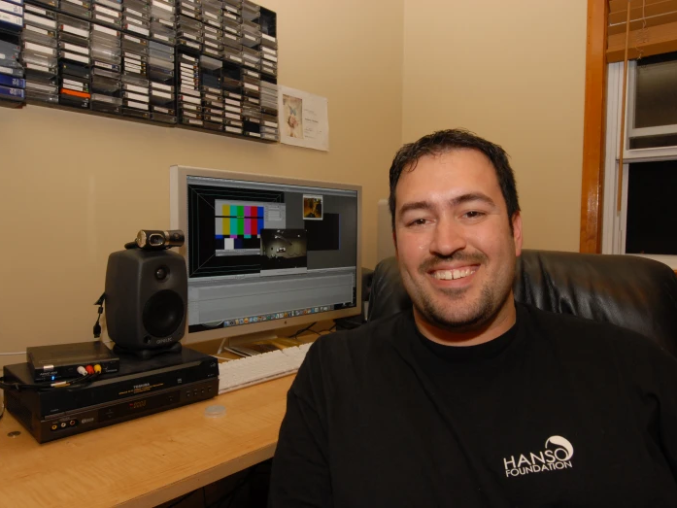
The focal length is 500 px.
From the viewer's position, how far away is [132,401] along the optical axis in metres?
1.03

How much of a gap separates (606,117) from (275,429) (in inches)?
72.3

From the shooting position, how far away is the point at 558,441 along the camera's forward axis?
0.83m

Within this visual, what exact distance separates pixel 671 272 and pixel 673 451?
436mm

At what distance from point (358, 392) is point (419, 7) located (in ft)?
7.03

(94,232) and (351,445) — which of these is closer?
(351,445)

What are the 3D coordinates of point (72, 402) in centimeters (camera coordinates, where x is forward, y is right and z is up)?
(95, -50, -28)

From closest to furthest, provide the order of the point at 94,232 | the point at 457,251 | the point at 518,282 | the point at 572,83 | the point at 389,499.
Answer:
the point at 389,499 < the point at 457,251 < the point at 518,282 < the point at 94,232 < the point at 572,83

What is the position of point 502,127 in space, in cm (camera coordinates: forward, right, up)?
(222, 73, 56)

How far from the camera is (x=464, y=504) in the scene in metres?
0.79

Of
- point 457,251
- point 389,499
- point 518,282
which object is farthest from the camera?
point 518,282

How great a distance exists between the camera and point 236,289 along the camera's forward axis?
1444mm

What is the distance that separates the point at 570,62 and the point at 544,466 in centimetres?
177

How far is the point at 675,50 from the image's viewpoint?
6.35ft

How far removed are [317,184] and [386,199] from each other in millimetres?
598

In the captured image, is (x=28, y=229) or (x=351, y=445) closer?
(x=351, y=445)

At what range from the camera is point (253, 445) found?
3.08 ft

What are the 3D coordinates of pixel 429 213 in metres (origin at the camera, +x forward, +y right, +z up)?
(1.00, 0.18, 0.08)

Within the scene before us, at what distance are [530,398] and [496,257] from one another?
264mm

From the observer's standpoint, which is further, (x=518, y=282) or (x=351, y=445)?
(x=518, y=282)

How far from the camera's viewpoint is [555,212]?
2.11 meters

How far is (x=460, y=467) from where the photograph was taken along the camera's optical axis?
82cm

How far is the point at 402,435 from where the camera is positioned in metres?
0.86
